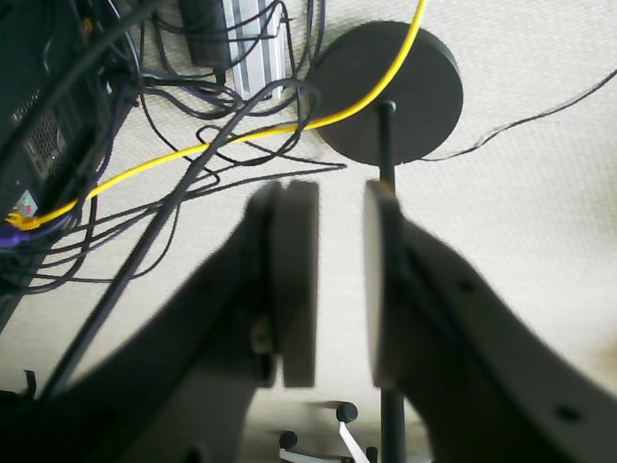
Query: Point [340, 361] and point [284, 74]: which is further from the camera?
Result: Point [340, 361]
